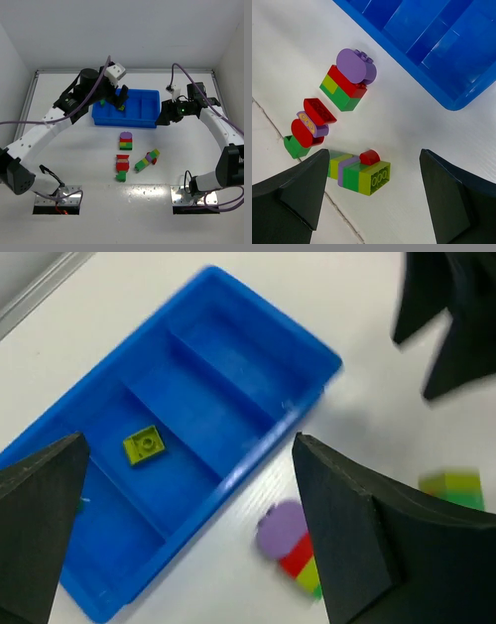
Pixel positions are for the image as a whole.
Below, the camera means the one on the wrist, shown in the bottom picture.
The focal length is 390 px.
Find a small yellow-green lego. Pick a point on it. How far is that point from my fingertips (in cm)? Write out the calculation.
Where the fingertips would meet: at (188, 442), depth ≈ 14.9 cm
Small yellow-green lego: at (144, 444), depth ≈ 45.7 cm
Forward = object depth − fingertip depth = 45.7 − 14.9 = 30.8 cm
Right of the fingertips ≈ -6.6 cm
Down from the fingertips ≈ 4.1 cm
Distance = √(forward² + right² + down²) = √(30.8² + (-6.6)² + 4.1²) = 31.8 cm
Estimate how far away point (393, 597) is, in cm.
7.2
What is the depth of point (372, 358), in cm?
48.6
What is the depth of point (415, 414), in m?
0.456
